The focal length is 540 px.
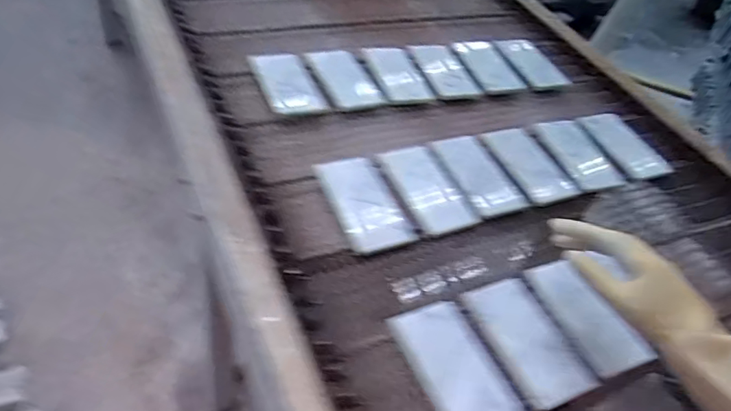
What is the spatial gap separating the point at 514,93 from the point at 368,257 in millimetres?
602

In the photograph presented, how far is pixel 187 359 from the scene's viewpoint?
4.521ft

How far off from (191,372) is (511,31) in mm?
1239

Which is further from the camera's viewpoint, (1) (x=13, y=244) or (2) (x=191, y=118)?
(1) (x=13, y=244)

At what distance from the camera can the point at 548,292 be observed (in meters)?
0.732

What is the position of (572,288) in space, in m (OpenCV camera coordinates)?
(0.276, 0.110, 0.726)

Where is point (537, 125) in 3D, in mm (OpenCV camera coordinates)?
(325, -151, 1024)

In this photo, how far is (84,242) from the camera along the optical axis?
5.276 feet

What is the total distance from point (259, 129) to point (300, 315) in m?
0.353

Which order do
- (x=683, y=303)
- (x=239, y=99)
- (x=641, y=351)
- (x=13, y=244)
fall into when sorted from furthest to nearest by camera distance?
(x=13, y=244)
(x=239, y=99)
(x=641, y=351)
(x=683, y=303)

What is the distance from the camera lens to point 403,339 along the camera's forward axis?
63.5cm

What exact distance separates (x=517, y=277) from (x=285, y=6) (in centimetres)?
85.5

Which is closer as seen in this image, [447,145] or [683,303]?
[683,303]

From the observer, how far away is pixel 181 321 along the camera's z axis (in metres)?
1.460

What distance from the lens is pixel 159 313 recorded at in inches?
58.82

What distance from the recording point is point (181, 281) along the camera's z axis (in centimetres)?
154.9

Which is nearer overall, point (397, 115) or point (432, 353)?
point (432, 353)

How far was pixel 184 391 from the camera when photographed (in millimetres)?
1330

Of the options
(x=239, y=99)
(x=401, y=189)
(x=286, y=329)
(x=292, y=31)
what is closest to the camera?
(x=286, y=329)

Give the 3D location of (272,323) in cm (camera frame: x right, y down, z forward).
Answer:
(-10.3, 13.1, 60.2)

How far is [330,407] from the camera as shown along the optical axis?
0.554 metres

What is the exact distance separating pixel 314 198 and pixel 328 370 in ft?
0.876

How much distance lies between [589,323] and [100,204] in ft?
5.065
